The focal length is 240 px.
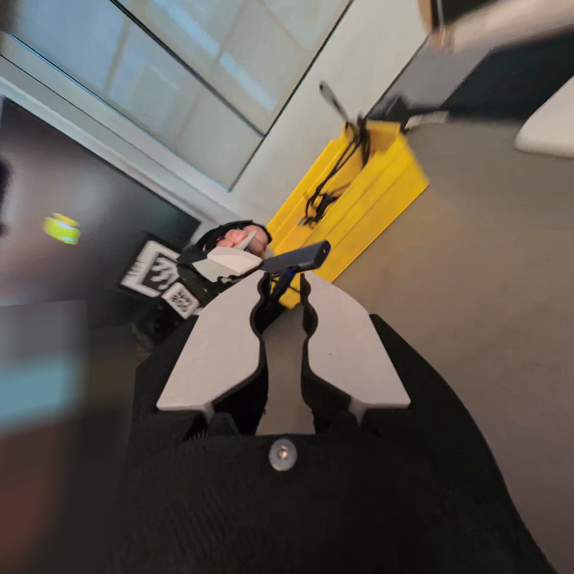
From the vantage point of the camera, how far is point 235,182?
2784 mm

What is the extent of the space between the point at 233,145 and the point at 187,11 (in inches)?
39.71

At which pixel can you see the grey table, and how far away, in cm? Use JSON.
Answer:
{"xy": [450, 279], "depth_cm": 26.1}

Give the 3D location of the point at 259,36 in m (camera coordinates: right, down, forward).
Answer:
(-0.242, -2.242, 2.154)

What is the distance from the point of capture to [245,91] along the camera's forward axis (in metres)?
2.36

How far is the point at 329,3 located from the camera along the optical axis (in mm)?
2077

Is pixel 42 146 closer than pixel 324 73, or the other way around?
pixel 42 146

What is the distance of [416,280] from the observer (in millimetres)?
293

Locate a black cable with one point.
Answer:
(281, 287)

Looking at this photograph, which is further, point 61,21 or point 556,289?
point 61,21

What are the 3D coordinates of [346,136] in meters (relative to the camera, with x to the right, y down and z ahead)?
(0.114, -0.289, 0.462)

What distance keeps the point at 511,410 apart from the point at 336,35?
3.06 meters

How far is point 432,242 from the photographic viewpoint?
302 mm

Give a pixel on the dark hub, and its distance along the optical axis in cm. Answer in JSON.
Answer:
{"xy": [295, 257], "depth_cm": 16.0}

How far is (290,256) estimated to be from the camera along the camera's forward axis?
16.6 centimetres

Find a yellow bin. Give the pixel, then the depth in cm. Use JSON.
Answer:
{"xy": [388, 192], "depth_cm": 34.2}

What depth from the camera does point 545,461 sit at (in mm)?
156

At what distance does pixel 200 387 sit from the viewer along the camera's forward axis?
68 millimetres

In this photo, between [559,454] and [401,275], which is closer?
[559,454]

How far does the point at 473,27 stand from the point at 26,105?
10.606ft

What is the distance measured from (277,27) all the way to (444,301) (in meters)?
2.99
